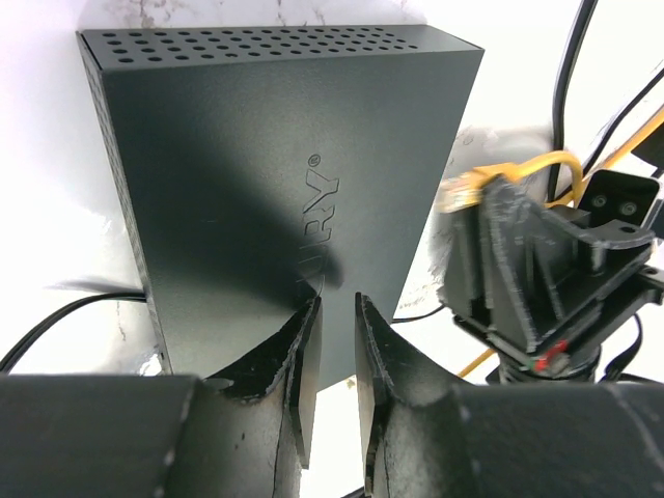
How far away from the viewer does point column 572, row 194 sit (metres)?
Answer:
0.274 metres
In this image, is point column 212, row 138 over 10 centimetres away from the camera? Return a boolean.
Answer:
False
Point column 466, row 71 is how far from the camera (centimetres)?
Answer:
11.5 centimetres
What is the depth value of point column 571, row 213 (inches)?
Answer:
9.6 inches
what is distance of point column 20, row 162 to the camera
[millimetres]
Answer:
92 millimetres
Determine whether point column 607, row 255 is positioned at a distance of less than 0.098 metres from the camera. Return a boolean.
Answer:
False
